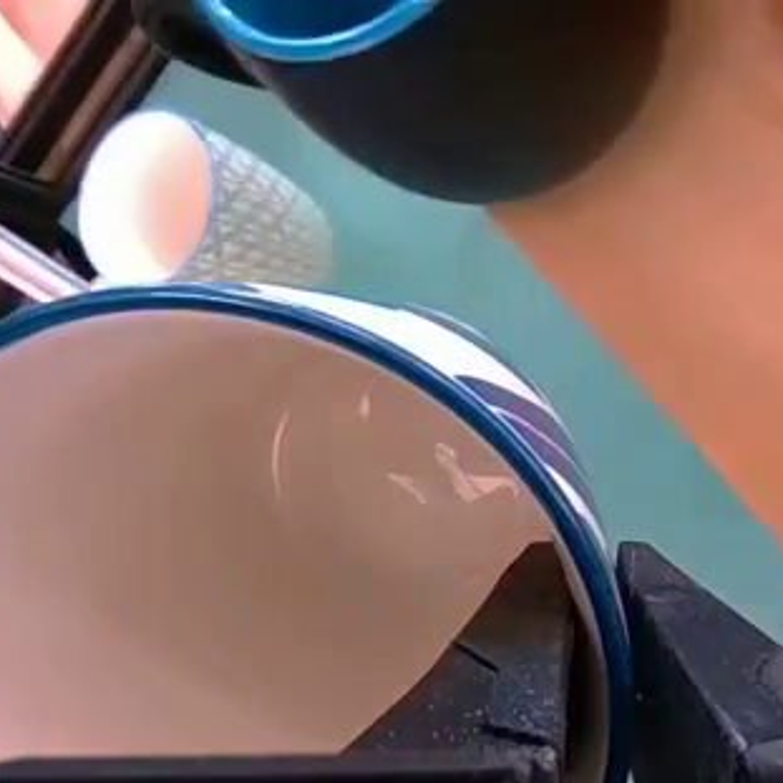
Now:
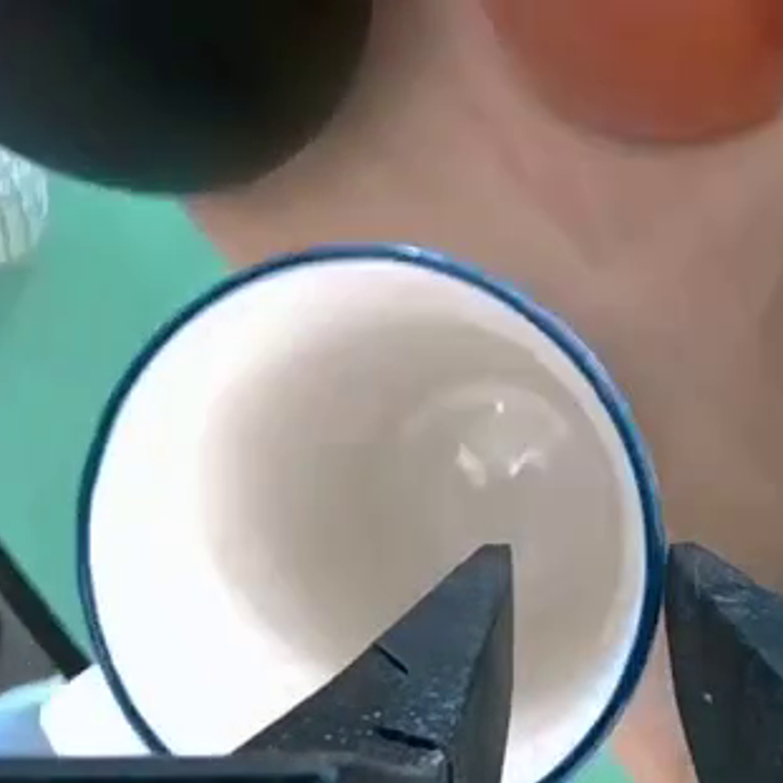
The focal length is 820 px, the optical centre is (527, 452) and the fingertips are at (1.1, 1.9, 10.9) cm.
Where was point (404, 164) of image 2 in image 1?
[694, 156]
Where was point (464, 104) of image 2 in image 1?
[748, 91]
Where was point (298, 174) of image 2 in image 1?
[596, 179]
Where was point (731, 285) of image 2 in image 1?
out of view
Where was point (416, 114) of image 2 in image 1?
[703, 107]
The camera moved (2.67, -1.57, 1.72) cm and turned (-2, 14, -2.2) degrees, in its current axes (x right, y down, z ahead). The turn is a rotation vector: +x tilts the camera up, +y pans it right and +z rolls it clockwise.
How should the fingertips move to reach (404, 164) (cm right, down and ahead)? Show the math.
Same point in image 1: (694, 156)
Lens distortion: small
Without the rotation = (694, 156) rotated by (2, -14, 2.2) degrees = (504, 133)
Shift in x = 504 - 404 = 100 px
Pixels from centre = 504 - 527 = -23 px
Depth = (focal length × move right - pixels from centre × move ahead) / shift = (820 × 2.67 - (-23) × 1.72) / 100 = (2189.4 - (-39.56)) / 100 = 2228.96 / 100 = 22.3 cm
Right of the camera = (x - centre x) × depth / focal length = (404 - 527) × 22.3 / 820 = -3.3 cm
Down from the camera = (y - centre y) × depth / focal length = (164 - 452) × 22.3 / 820 = -7.8 cm
Offset = (right, down, depth) - fingertips = (-3.3, -7.8, 22.3) - (1.1, 1.9, 10.9) = (-4.4, -9.7, 11.4) cm
Between the fingers? no
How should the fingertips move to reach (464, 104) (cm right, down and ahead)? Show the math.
Same point in image 1: (748, 91)
Lens distortion: small
Without the rotation = (748, 91) rotated by (2, -14, 2.2) degrees = (558, 75)
Shift in x = 558 - 464 = 94 px
Pixels from centre = 558 - 527 = 31 px
Depth = (focal length × move right - pixels from centre × move ahead) / shift = (820 × 2.67 - 31 × 1.72) / 94 = (2189.4 - 53.32) / 94 = 2136.08 / 94 = 22.7 cm
Right of the camera = (x - centre x) × depth / focal length = (464 - 527) × 22.7 / 820 = -1.7 cm
Down from the camera = (y - centre y) × depth / focal length = (104 - 452) × 22.7 / 820 = -9.6 cm
Offset = (right, down, depth) - fingertips = (-1.7, -9.6, 22.7) - (1.1, 1.9, 10.9) = (-2.8, -11.5, 11.8) cm
Between the fingers? no
